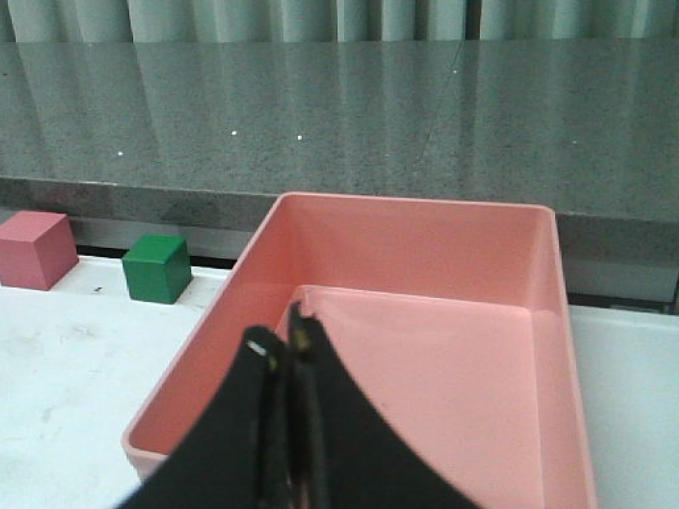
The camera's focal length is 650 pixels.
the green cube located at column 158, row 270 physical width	0.066 meters
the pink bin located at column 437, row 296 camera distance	0.606 meters
